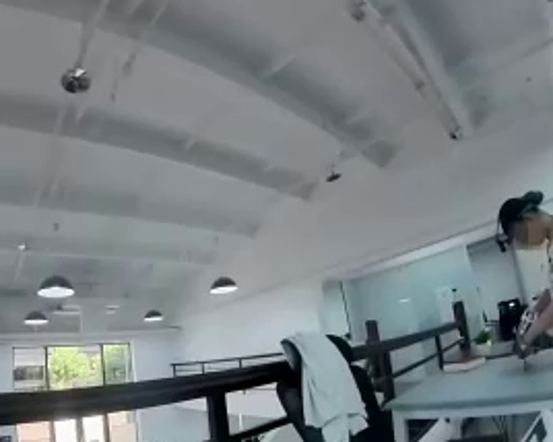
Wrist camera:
Operator: Tell me how far into the scene the spot at pixel (339,96) sits, measured from the camera.
Robot: Around 11.8 ft.
Operator: How far away from the viewer does the spot at pixel (126,3) sit?
Robot: The spot at pixel (126,3) sits about 6.4 ft away.
Operator: Tell me how far into the scene the spot at pixel (124,219) sits, measured from the camera.
Robot: The spot at pixel (124,219) sits about 14.4 ft away.
Operator: farther from camera: the spot at pixel (73,207) or the spot at pixel (314,312)?
Robot: The spot at pixel (314,312) sits farther back.
